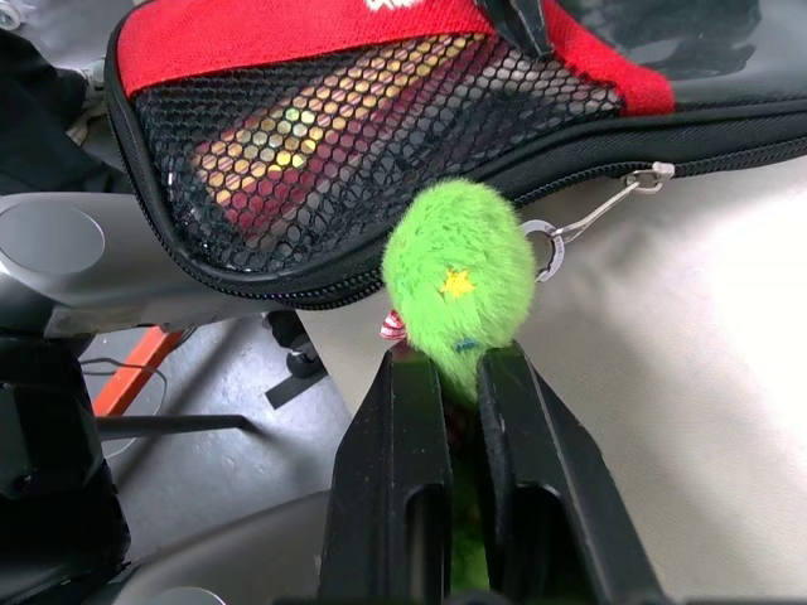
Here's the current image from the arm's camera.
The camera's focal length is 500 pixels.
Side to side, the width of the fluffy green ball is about 2.7 cm.
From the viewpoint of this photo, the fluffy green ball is 8.2 cm away.
